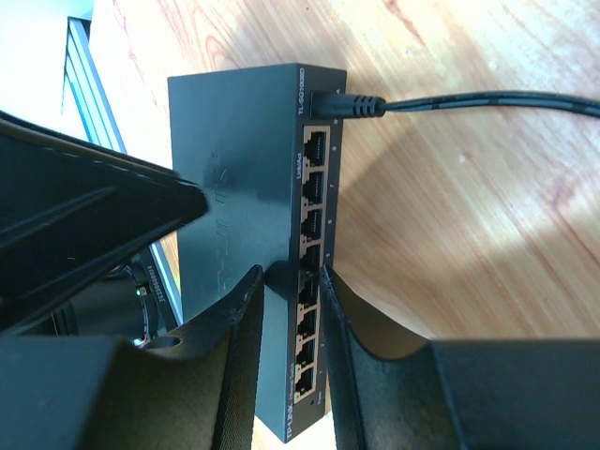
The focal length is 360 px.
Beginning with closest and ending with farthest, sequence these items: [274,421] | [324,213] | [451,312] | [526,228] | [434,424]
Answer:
[434,424] < [526,228] < [451,312] < [324,213] < [274,421]

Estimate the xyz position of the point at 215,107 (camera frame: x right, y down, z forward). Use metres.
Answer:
(-0.035, -0.050, 0.156)

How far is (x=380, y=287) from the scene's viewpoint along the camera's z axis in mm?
139

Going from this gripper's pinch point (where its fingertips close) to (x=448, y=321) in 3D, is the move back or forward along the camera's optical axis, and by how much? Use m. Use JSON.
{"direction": "back", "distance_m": 0.030}

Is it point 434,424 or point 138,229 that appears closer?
point 434,424

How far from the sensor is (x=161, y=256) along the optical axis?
0.308 metres

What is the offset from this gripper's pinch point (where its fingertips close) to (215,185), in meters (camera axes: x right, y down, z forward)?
(-0.036, -0.038, 0.018)

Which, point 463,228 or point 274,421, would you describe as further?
point 274,421

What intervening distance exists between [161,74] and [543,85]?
0.230 metres

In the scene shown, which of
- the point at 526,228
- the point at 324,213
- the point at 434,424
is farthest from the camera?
the point at 324,213

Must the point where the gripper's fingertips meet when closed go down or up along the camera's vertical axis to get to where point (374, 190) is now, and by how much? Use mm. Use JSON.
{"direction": "up", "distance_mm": 32}

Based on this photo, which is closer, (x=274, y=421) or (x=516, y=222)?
(x=516, y=222)

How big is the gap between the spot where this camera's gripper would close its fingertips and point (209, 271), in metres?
0.057

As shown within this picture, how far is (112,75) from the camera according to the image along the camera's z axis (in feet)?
1.051

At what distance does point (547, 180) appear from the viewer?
91 millimetres

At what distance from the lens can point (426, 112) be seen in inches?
4.43

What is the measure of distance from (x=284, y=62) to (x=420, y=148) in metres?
0.075

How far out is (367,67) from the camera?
12.5 cm

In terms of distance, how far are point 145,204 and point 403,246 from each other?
3.68 inches

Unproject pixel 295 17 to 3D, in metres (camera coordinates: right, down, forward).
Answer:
(0.000, -0.084, 0.146)

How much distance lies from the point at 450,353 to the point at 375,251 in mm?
105

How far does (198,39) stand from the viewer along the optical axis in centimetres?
20.5

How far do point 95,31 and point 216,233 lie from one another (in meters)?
0.285

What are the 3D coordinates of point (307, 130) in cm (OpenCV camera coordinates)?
(0.4, -3.2, 12.5)

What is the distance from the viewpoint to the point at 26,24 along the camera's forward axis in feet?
1.218

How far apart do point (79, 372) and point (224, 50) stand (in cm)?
18.7

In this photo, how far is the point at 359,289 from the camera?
14.7 cm
